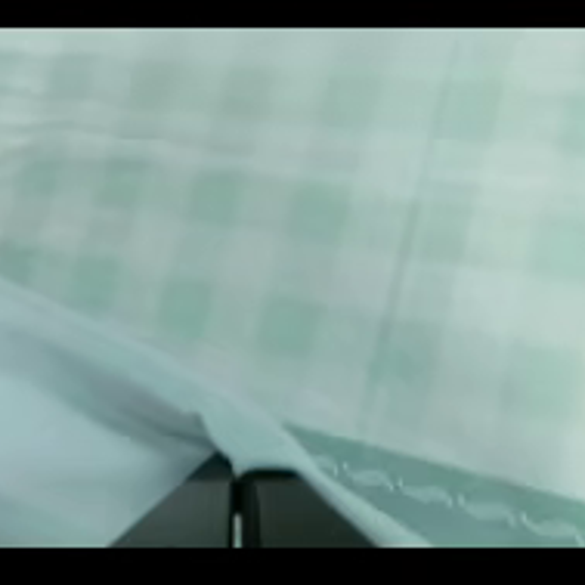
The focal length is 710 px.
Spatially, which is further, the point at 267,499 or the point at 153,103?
the point at 153,103

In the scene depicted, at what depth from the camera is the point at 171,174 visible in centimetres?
52.9

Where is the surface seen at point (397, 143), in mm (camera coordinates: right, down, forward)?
(70, -99, 486)

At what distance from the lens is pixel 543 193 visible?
45.2 cm

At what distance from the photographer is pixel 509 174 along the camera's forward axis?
46.0 cm

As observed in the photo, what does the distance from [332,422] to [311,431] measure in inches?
0.61

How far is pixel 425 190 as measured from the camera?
474 millimetres

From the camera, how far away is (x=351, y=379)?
459mm

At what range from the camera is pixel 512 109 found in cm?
46.9

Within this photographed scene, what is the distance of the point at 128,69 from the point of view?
552mm

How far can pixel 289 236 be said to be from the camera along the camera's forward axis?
494 millimetres

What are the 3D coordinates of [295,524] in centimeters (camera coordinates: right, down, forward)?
(0.1, 4.6, 13.9)

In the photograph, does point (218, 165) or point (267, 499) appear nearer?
point (267, 499)

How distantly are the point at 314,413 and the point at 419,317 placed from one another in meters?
0.091

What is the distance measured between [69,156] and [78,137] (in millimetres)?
16

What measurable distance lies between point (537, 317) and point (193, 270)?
231 millimetres

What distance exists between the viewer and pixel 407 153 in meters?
0.483

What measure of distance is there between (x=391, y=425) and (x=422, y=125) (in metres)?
0.199

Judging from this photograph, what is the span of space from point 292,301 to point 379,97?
0.151m

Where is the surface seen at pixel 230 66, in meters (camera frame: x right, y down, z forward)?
(-0.047, -0.169, 0.538)

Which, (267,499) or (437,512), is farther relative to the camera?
(437,512)
